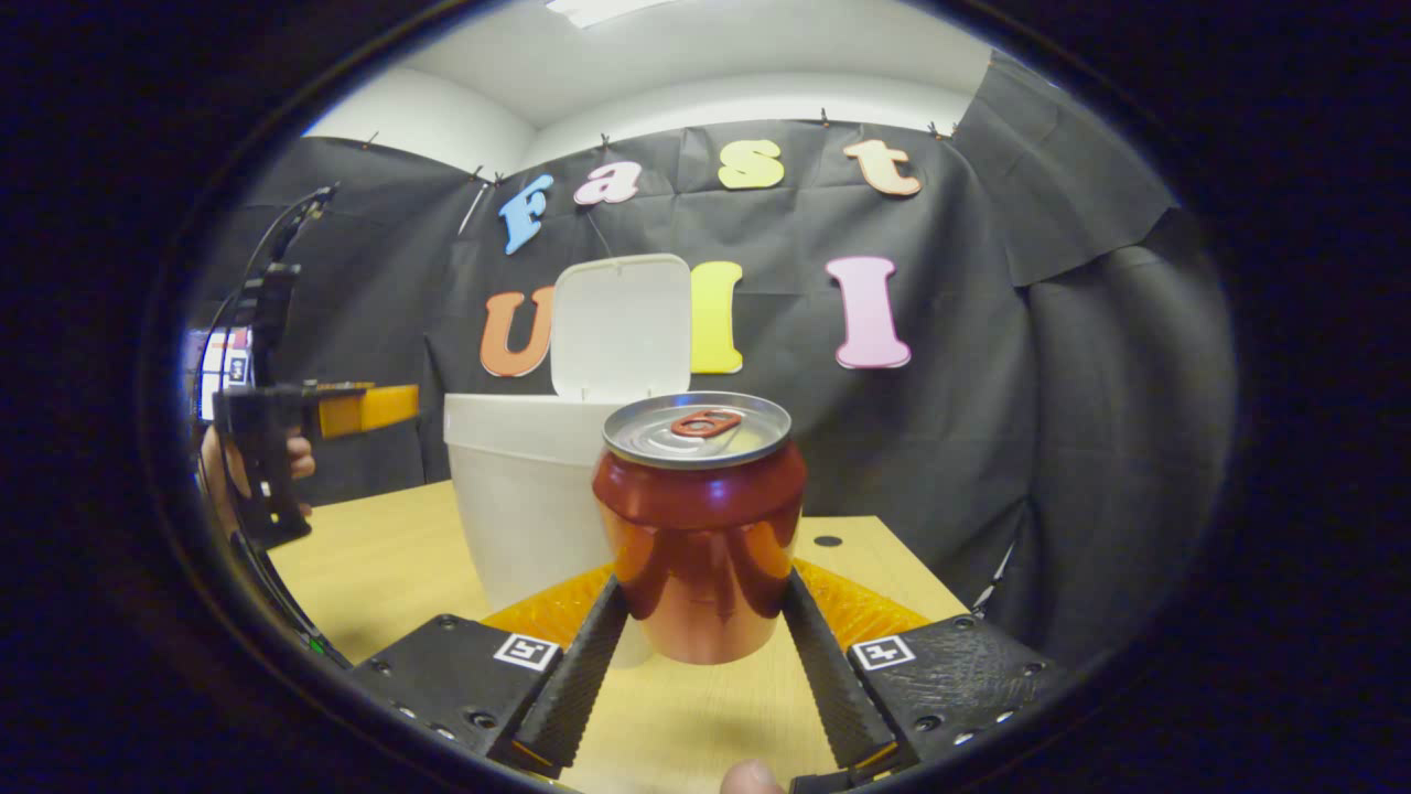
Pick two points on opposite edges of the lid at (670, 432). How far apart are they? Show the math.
True size ≈ 5.2 cm
Opposite edges: (604, 437), (790, 423)
Size in the image = √((790 − 604)² + (437 − 423)²) = 187 px
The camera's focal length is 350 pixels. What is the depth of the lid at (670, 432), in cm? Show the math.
Distance from the camera = focal length × true size ÷ size in the image = 350 × 5.2 ÷ 187 = 9.7 cm
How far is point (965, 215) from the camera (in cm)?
60.4
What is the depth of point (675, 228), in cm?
83.5
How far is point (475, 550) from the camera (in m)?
0.24
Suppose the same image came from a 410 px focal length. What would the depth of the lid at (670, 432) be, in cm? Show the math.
Distance from the camera = focal length × true size ÷ size in the image = 410 × 5.2 ÷ 187 = 11.4 cm
